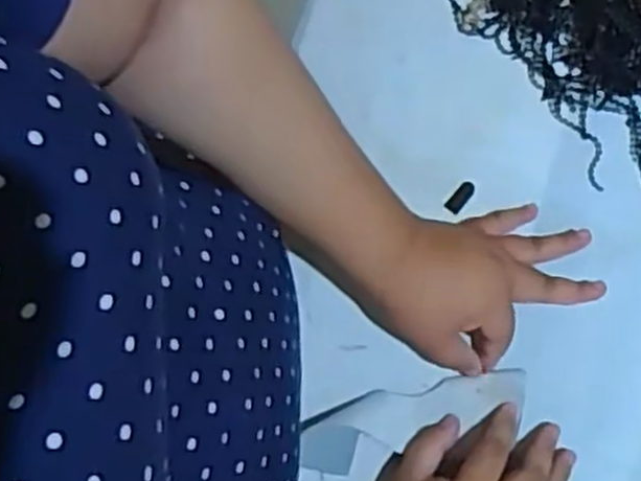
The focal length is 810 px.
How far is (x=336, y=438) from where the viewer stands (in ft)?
1.98

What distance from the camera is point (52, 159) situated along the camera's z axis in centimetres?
28.4

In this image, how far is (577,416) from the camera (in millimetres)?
590

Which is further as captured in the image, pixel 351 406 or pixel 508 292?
pixel 351 406

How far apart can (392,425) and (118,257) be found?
34.7 cm

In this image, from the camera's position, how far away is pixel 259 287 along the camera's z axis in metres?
0.47

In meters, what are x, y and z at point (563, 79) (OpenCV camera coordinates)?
(0.193, -0.128, 0.616)

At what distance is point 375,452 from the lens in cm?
60.4

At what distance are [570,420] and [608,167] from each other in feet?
0.64

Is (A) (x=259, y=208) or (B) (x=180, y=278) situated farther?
(A) (x=259, y=208)

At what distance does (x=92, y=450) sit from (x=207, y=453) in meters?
0.12

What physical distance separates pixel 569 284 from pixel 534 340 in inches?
2.54

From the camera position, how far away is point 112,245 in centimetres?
30.0

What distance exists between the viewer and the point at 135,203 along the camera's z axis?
12.39 inches

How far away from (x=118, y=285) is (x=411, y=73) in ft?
1.30

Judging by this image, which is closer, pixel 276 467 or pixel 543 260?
pixel 276 467

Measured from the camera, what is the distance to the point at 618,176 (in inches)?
23.67

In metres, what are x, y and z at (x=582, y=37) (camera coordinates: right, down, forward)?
(0.208, -0.162, 0.610)

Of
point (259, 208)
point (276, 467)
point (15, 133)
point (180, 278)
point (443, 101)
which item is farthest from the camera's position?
point (443, 101)

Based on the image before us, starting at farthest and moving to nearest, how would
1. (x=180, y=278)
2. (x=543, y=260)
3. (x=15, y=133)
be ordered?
(x=543, y=260) → (x=180, y=278) → (x=15, y=133)

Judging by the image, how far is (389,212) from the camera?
1.747ft

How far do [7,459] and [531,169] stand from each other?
0.45 metres

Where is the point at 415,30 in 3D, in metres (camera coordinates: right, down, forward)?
(0.078, -0.170, 0.642)
